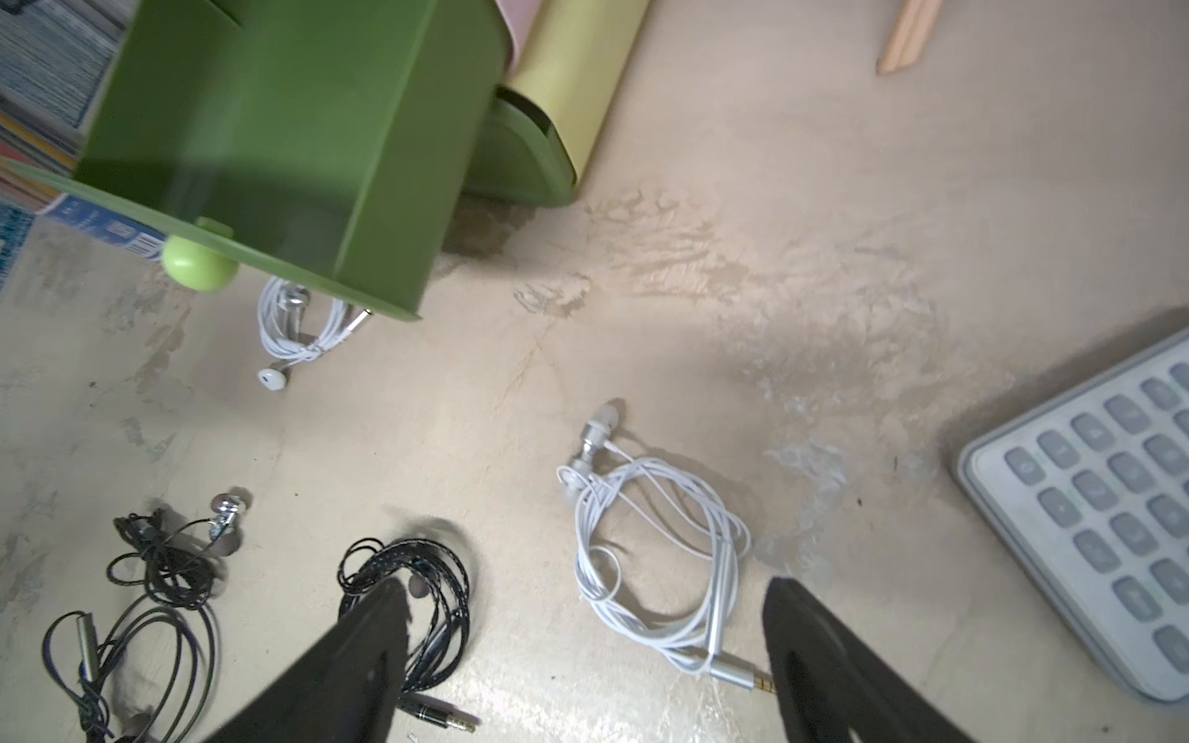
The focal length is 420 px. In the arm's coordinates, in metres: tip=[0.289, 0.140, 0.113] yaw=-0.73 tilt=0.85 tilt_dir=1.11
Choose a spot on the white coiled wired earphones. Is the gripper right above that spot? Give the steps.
White coiled wired earphones: at (650, 553)
Spot straight below the gripper: (656, 569)
Error right in the picture ≈ -0.002 m
Error up in the picture ≈ 0.006 m
Picture right, in the arm's axes = (cos(yaw), sin(yaw)) = (cos(-0.73), sin(-0.73)) = (0.745, -0.667)
Picture up, in the arm's axes = (-sin(yaw), cos(yaw)) = (0.667, 0.745)
Move = error right × picture right + error up × picture up = -0.002 × (0.745, -0.667) + 0.006 × (0.667, 0.745) = (0.003, 0.006) m
New position = tip + move = (0.289, 0.140) + (0.003, 0.006) = (0.292, 0.146) m
Distance to move = √(0.003² + 0.006²) = 0.007 m
Lined up (within 0.02 m)? 0.007 < 0.02, so yes
